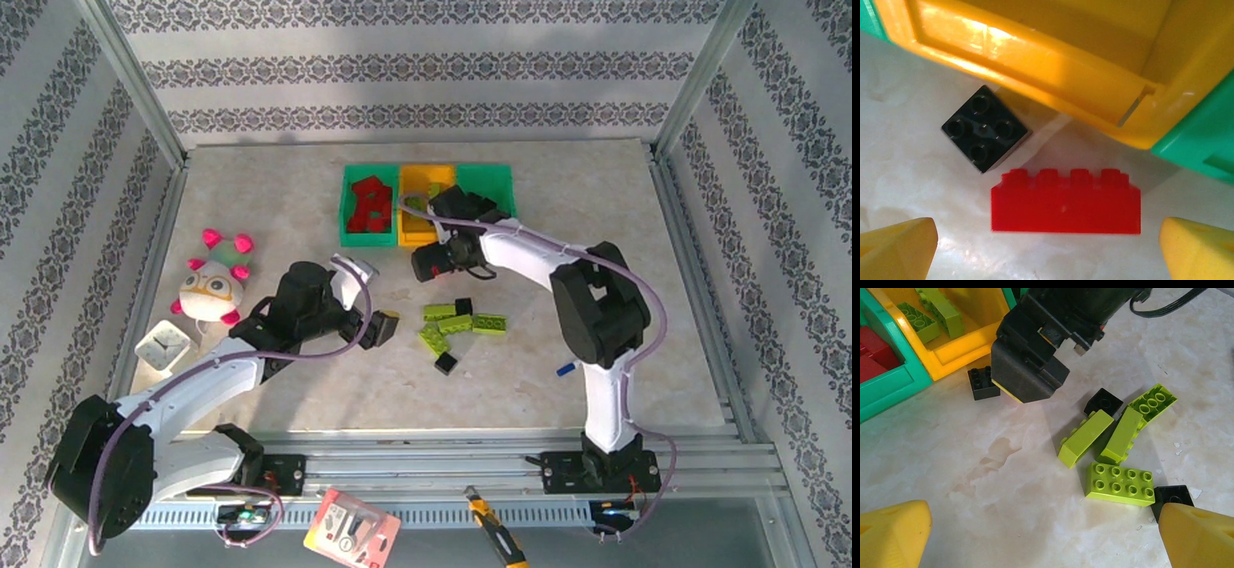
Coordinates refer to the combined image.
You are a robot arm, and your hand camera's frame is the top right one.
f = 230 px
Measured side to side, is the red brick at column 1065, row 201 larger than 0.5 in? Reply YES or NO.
YES
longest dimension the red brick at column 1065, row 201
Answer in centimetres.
about 6.3 cm
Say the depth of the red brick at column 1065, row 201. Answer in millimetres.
about 97 mm
